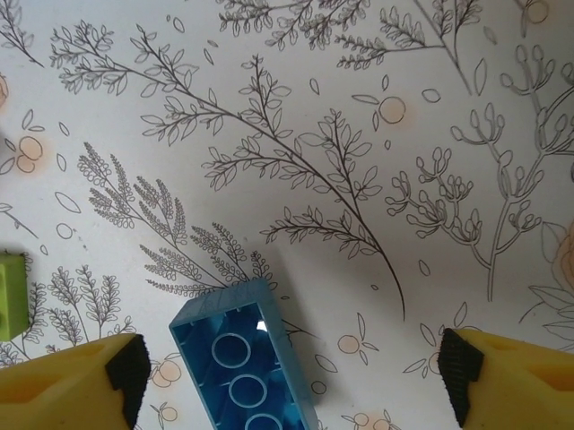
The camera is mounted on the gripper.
Input: In a mirror-image copy of the picture, is the upturned blue lego seen at 242,367 farther left than the lime lego seen at 11,296?
Output: yes
Input: Suppose the upturned blue lego seen at 242,367 stays put and the lime lego seen at 11,296 gets nudged away from it. Seen from the camera, does the lime lego seen at 11,296 slide right or left?
Output: left
Input: If the photo were a map with north at the top, would the upturned blue lego seen at 242,367 be north of the lime lego seen at 11,296?
Output: no
